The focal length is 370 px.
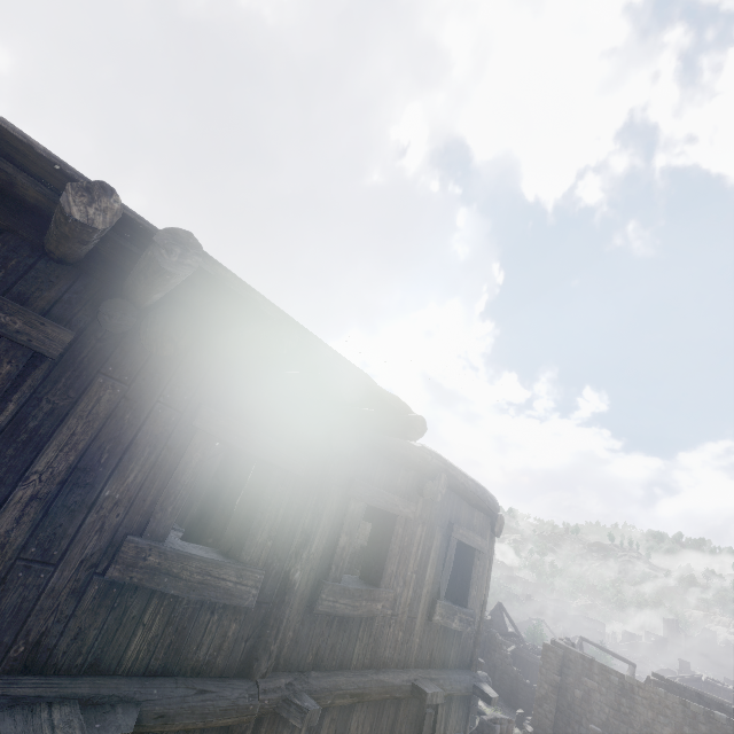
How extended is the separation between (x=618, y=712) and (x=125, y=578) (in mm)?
31851

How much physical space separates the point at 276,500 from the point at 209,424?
1.09 meters

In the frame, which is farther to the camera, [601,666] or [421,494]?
[601,666]

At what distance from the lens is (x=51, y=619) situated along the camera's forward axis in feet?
8.07

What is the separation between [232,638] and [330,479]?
169 cm

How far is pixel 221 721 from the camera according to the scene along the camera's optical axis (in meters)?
3.08

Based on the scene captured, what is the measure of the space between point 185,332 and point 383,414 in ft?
6.29

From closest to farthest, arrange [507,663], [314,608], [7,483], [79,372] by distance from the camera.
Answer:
[7,483] → [79,372] → [314,608] → [507,663]

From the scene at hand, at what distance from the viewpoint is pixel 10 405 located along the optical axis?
2.41 meters

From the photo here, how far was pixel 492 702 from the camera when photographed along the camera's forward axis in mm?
5730

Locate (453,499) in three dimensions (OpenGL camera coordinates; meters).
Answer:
(1.44, -2.21, -6.12)

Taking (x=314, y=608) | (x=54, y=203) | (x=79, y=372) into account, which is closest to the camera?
(x=54, y=203)

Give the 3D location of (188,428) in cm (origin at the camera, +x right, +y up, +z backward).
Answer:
(-157, -54, -323)

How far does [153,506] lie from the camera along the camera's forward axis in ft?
9.73

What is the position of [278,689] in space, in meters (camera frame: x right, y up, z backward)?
(-0.84, -3.05, -3.47)

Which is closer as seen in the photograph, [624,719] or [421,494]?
[421,494]

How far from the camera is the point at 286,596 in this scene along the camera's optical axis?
371 centimetres

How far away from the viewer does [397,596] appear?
4.96 meters

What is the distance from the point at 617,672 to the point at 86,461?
106 feet

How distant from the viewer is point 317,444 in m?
4.23

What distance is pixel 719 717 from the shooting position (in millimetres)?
19469

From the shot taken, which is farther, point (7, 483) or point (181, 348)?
point (181, 348)

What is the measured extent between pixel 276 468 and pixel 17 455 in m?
2.12
